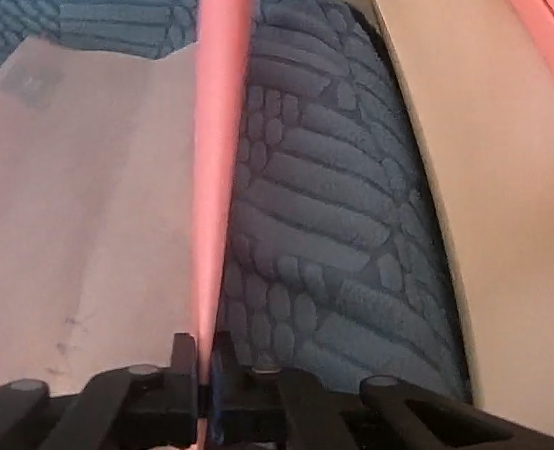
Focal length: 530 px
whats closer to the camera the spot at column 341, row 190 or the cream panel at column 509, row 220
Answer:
the cream panel at column 509, row 220
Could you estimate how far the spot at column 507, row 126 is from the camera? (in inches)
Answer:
about 6.8 inches
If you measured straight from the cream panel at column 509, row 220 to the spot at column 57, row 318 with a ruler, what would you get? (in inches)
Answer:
about 6.2 inches
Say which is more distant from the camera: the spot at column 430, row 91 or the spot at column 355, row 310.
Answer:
the spot at column 430, row 91
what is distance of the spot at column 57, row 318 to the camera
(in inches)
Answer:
about 6.9 inches
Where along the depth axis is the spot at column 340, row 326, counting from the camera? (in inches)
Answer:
about 6.6 inches
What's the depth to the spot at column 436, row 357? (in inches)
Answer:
about 6.1 inches
